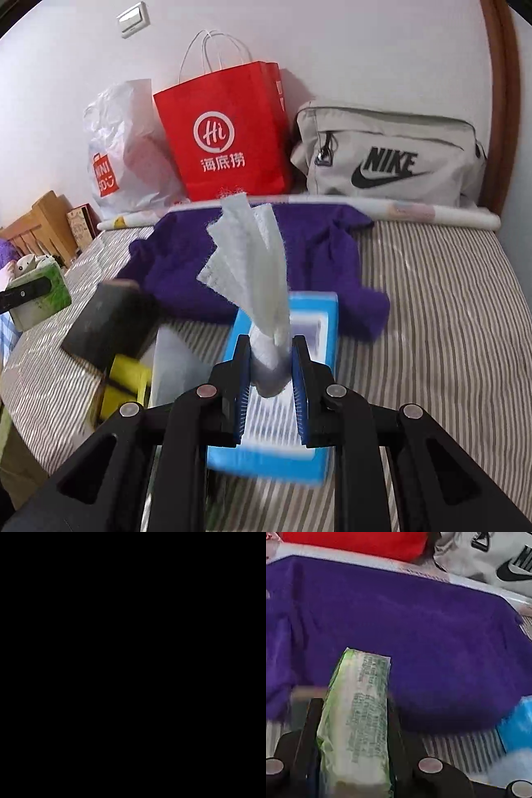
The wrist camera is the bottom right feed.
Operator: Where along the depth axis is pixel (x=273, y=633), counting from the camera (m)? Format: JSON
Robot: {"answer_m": 0.264}
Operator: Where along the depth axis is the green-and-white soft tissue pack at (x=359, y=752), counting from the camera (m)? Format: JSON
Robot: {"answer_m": 0.086}
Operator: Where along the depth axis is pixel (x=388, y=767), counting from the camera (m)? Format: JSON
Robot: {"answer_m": 0.084}
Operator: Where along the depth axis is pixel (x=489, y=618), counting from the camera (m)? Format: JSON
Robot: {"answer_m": 0.441}
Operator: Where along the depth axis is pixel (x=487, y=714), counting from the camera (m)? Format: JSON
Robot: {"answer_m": 0.303}
